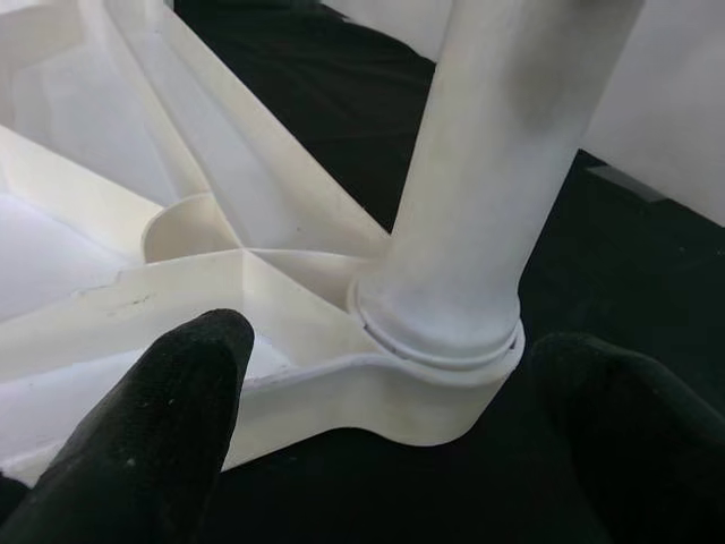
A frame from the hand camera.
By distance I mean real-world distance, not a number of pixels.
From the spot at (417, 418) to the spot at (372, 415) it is 0.016 m.
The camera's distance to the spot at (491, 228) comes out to 0.121 m.
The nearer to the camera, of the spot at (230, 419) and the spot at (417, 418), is the spot at (230, 419).
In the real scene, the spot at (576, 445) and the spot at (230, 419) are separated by 0.062 m, point to point.
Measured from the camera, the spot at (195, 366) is 0.073 m away.
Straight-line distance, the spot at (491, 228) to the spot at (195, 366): 0.081 m.
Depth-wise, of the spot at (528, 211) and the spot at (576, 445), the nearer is the spot at (576, 445).
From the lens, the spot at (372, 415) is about 0.159 m away.
